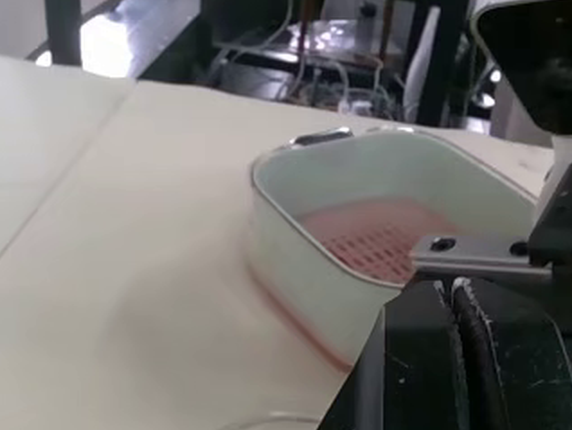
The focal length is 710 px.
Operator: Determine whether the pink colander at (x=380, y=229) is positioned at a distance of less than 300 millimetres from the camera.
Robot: nope
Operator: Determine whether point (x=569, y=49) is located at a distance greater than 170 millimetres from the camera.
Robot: nope
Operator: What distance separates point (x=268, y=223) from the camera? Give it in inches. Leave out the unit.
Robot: 15.2
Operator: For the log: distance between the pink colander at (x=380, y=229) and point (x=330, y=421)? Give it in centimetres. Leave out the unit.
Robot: 39.7
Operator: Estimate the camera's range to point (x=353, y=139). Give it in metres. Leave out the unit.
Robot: 0.464
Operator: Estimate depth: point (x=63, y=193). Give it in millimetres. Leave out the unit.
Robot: 507
